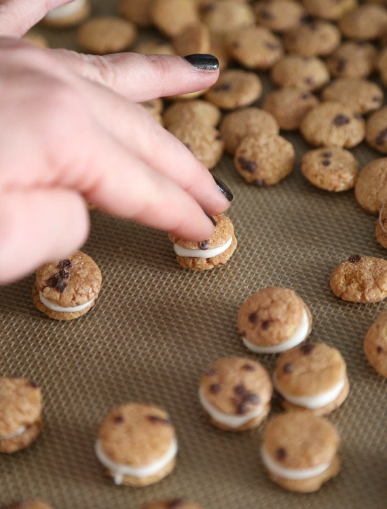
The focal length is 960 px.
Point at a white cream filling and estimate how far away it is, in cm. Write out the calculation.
Pixel: (135, 470)
Edge pixels: (102, 464), (172, 459)
Size in the image = sqrt((172 - 102)^2 + (464 - 459)^2) = 70 px
True size: about 2.1 cm
Depth = focal length * true size / size in the image = 960 * 2.1 / 70 = 28.8 cm
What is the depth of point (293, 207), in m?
0.371
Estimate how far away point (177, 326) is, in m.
0.334
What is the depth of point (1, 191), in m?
0.266
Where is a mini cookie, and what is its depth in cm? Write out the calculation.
Pixel: (137, 444)
Edge pixels: (130, 403), (144, 485)
Size in the image = sqrt((144 - 130)^2 + (485 - 403)^2) = 83 px
True size: about 2.5 cm
Depth = focal length * true size / size in the image = 960 * 2.5 / 83 = 28.9 cm
